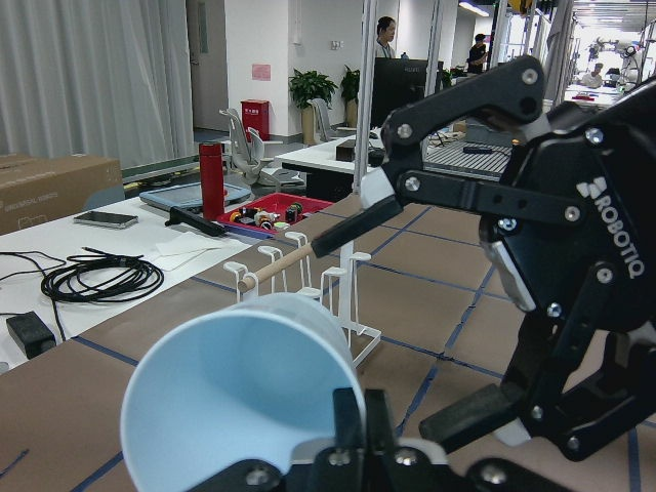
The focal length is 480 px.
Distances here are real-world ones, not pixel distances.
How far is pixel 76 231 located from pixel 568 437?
4.397 feet

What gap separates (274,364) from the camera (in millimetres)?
222

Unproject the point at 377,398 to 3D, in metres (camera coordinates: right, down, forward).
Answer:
(0.015, 0.047, 0.150)

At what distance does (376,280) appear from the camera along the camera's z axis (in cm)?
90.6

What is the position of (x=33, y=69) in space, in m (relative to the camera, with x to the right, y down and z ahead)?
(-2.061, -1.241, 3.282)

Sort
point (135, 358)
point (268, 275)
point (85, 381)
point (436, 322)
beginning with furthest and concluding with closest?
point (436, 322)
point (135, 358)
point (85, 381)
point (268, 275)

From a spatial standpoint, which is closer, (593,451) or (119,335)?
(593,451)

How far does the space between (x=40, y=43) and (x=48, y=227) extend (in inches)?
107.01

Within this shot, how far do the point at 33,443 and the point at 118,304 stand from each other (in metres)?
0.440

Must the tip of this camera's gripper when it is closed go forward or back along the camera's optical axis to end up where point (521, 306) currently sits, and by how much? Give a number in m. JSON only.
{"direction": "forward", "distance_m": 0.022}

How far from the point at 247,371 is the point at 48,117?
393.9 cm

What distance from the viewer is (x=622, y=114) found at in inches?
6.65

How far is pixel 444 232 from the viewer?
117.0 cm

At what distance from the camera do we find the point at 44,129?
343.8 cm

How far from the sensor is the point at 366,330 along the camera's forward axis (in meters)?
0.726

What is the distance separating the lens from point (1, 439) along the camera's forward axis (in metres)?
0.507

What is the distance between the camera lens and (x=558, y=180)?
174 millimetres

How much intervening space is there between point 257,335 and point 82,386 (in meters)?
0.480

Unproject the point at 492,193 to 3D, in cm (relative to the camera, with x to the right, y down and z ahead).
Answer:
(5.8, -2.0, 17.0)

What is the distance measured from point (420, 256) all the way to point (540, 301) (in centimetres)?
85.0

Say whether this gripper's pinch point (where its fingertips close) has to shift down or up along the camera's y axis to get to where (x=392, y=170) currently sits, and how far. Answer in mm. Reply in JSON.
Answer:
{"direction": "up", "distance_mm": 86}

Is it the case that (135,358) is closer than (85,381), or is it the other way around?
(85,381)

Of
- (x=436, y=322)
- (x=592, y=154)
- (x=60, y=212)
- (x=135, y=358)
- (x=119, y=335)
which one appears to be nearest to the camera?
(x=592, y=154)

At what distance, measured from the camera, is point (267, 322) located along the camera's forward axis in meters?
0.221

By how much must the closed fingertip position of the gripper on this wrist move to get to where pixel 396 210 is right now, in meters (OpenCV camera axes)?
(0.012, -0.071, 0.017)

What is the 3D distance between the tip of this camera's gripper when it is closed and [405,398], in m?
0.466

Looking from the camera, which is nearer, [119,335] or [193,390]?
[193,390]
